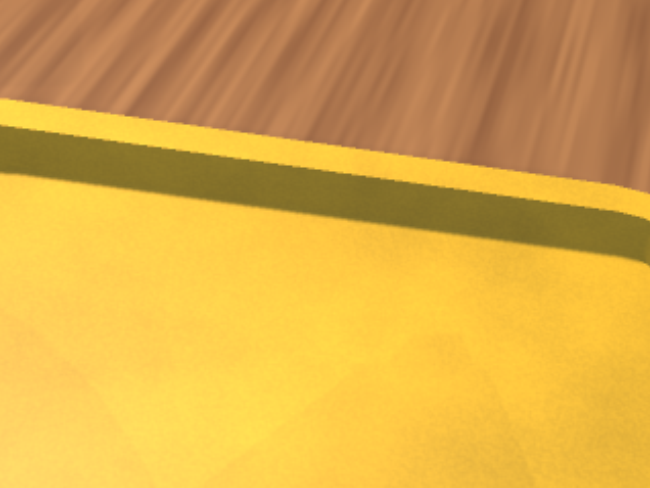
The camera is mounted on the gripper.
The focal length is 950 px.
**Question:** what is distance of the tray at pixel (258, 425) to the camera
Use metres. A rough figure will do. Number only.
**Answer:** 0.16

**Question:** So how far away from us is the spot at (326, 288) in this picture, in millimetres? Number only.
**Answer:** 177

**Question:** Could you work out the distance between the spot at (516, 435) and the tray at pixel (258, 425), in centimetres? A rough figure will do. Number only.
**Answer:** 4

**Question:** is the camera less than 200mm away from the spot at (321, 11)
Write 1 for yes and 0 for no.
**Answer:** 0

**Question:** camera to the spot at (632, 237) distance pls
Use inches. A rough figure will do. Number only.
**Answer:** 8

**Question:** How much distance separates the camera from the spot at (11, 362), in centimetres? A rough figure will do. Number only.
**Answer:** 16

